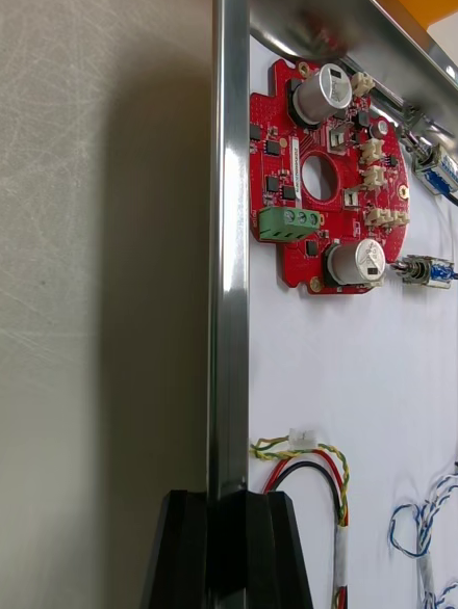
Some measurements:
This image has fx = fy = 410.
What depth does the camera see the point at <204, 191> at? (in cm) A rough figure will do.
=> 16
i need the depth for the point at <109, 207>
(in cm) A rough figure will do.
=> 14
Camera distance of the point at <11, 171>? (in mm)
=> 121
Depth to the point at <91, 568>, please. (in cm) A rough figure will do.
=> 13
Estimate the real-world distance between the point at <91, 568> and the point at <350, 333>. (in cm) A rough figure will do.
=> 15
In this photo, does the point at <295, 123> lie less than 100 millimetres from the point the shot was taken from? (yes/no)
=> No
